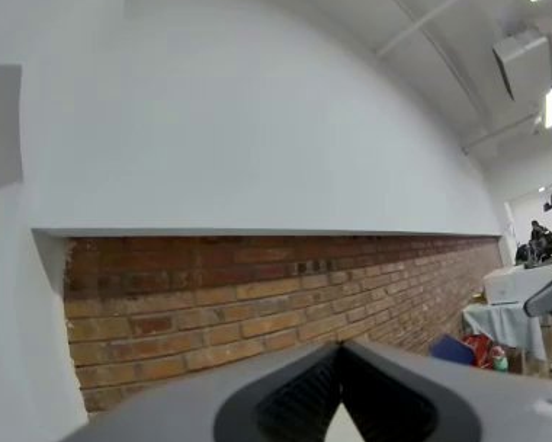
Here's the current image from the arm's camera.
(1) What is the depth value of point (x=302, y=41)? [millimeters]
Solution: Its depth is about 1061 mm.
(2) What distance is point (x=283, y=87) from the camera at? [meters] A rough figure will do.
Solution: The camera is 0.84 m from point (x=283, y=87).
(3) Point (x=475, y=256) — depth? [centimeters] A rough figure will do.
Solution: The depth is 189 cm.
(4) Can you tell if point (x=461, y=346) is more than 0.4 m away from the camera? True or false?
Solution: True
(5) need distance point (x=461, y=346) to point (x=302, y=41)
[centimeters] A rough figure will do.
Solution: Looks like 201 cm.
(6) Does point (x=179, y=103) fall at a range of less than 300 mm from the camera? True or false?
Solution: False
